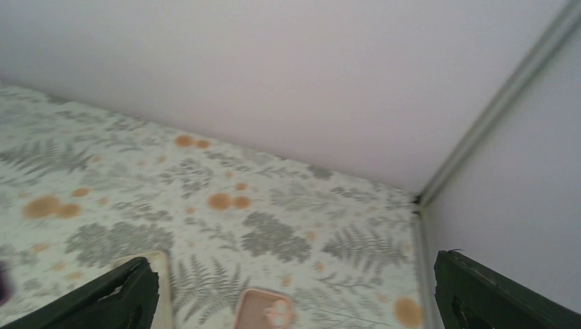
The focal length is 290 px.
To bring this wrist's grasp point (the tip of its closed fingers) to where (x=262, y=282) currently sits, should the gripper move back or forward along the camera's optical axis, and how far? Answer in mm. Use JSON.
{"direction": "forward", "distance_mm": 357}

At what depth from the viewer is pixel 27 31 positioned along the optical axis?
0.571 metres

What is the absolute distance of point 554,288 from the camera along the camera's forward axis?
316 millimetres

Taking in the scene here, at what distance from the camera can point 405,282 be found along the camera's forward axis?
1.628 ft

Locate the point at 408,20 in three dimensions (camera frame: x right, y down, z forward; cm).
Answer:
(17.2, -21.6, 43.2)

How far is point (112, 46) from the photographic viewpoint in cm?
55.8

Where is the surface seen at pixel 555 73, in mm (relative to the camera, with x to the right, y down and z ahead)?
(351, -125, 388)

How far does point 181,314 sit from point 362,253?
0.304 metres

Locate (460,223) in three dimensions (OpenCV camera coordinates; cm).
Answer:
(28.8, 9.7, 50.1)

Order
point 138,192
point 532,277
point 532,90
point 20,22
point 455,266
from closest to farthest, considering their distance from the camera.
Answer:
point 455,266 < point 532,277 < point 532,90 < point 138,192 < point 20,22

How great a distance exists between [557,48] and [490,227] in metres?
0.261

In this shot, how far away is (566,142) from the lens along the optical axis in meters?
0.349

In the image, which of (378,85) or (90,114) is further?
(90,114)

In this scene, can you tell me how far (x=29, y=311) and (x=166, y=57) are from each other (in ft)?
1.443

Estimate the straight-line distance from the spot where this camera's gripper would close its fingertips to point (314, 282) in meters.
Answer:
0.401

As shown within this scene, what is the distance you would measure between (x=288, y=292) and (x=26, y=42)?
2.311 ft

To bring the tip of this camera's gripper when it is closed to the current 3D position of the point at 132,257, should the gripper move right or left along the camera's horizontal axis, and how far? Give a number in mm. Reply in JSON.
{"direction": "left", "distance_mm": 237}

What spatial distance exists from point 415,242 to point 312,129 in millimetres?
296

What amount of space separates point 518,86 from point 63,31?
0.798m

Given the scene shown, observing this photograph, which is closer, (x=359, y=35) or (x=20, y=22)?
(x=359, y=35)

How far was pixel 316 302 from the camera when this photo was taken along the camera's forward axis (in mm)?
445

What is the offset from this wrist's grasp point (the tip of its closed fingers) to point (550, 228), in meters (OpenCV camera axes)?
(0.300, 0.038, 0.244)

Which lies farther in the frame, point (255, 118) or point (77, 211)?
point (255, 118)

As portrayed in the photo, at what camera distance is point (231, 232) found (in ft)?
1.644

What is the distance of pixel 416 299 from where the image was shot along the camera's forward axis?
478 mm

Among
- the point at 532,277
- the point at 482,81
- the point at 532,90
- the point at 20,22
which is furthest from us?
the point at 20,22

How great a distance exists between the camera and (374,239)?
546 mm
